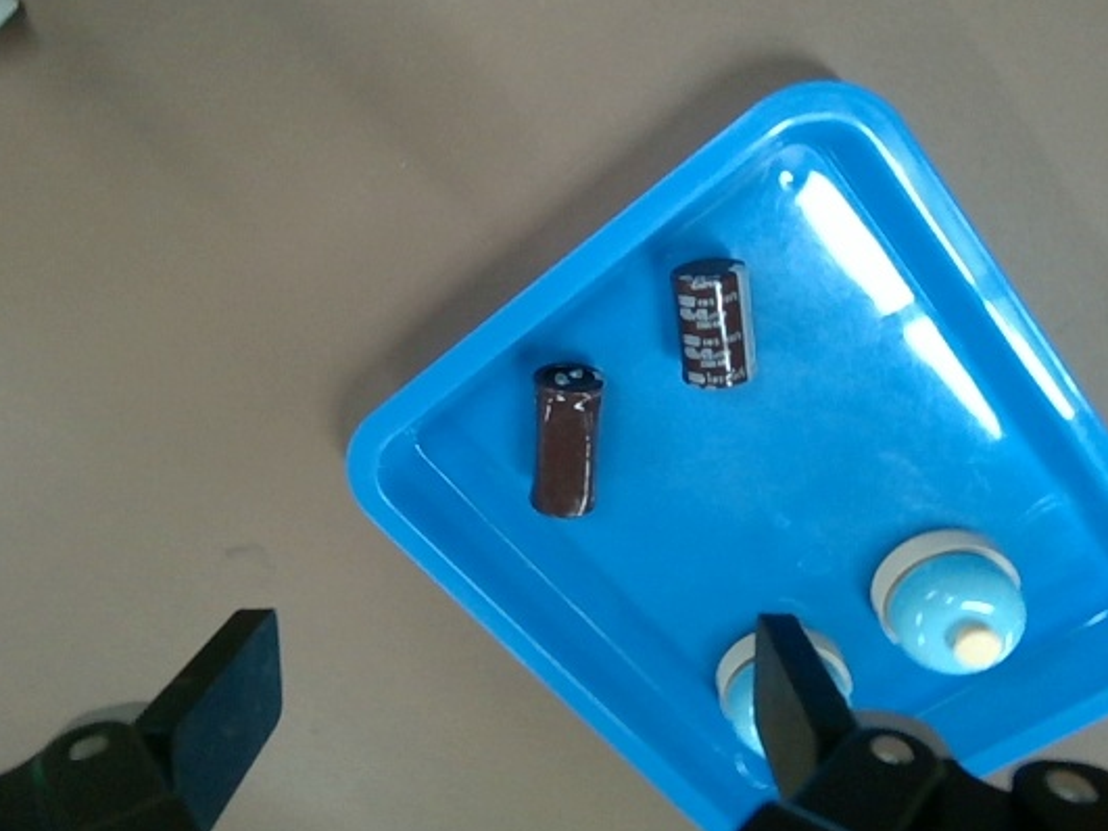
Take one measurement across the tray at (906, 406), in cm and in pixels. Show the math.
Actual span ≈ 25.9 cm
Opposite edges: (541, 676), (1045, 340)
Span in pixels = √((1045 - 541)² + (676 - 340)²) = 606 px
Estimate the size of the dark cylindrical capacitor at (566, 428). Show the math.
Actual span ≈ 6.4 cm
Opposite edges: (564, 516), (569, 364)
Span in pixels = √((569 - 564)² + (516 - 364)²) = 152 px
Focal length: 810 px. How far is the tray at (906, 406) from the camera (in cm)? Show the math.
Depth = focal length × actual span / span in pixels = 810 × 25.9 / 606 = 34.6 cm
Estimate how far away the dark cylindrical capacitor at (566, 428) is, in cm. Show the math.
Depth = focal length × actual span / span in pixels = 810 × 6.4 / 152 = 34.1 cm
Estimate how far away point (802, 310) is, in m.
0.33
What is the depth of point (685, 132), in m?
0.31
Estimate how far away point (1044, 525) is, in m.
0.36
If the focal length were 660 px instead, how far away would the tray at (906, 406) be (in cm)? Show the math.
Depth = focal length × actual span / span in pixels = 660 × 25.9 / 606 = 28.2 cm
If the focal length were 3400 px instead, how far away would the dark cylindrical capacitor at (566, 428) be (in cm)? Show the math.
Depth = focal length × actual span / span in pixels = 3400 × 6.4 / 152 = 143.2 cm
